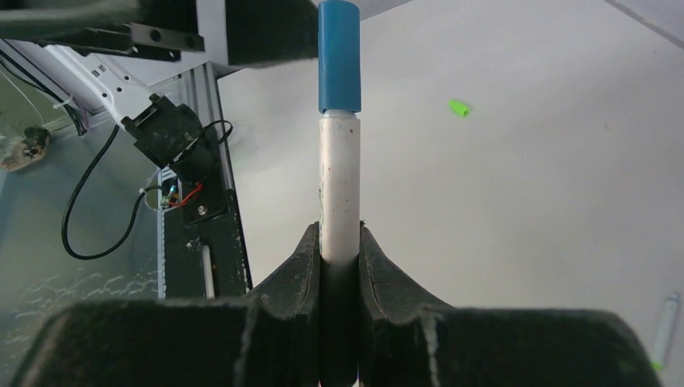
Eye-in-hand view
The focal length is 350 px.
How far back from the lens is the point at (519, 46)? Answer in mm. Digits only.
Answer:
581
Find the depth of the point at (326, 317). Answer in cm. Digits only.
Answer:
10.0
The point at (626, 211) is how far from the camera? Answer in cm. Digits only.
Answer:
40.3
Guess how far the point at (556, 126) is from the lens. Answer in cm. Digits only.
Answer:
48.3
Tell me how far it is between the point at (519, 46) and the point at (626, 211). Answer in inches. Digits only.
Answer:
12.8
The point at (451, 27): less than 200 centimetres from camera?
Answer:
Yes.
